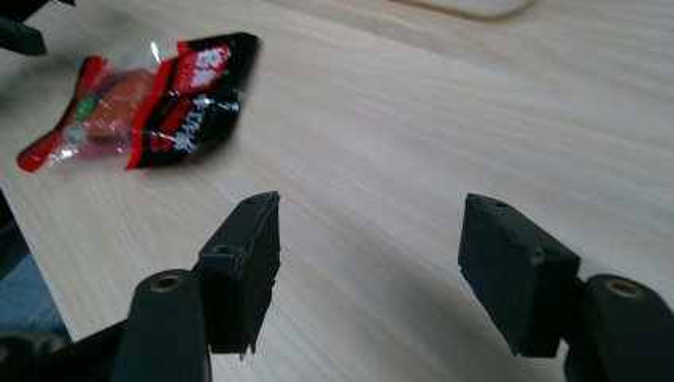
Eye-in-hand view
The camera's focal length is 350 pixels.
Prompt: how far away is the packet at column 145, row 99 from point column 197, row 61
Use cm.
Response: approximately 4.5 cm

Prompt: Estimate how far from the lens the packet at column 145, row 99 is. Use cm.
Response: approximately 23.3 cm

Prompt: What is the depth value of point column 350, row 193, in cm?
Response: approximately 16.8 cm

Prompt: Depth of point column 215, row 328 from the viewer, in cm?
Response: approximately 6.9 cm

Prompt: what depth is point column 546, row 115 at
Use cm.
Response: approximately 15.4 cm

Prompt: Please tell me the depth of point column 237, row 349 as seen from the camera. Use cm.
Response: approximately 7.0 cm

